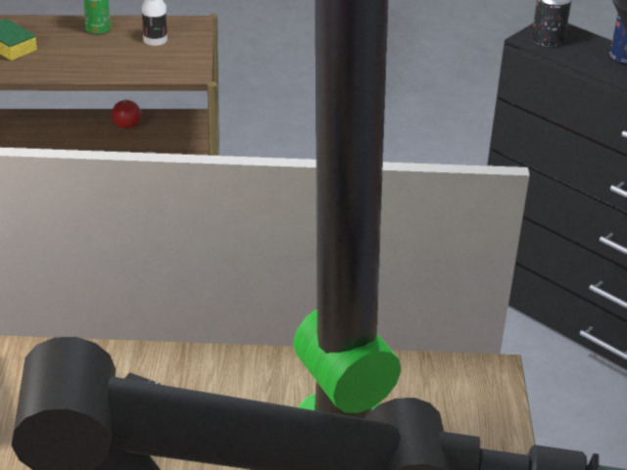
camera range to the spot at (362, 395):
1.47 meters
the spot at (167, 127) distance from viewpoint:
2.85 meters
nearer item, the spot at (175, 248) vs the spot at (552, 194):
the spot at (175, 248)
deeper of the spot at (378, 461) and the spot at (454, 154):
the spot at (454, 154)
